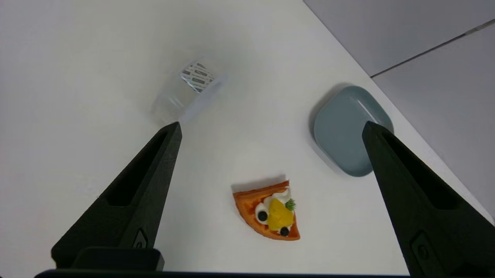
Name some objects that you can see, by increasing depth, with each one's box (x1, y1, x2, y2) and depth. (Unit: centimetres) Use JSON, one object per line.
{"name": "clear plastic box", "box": [151, 55, 226, 124], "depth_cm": 27.2}
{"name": "gray plastic tray", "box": [313, 86, 393, 176], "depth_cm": 42.6}

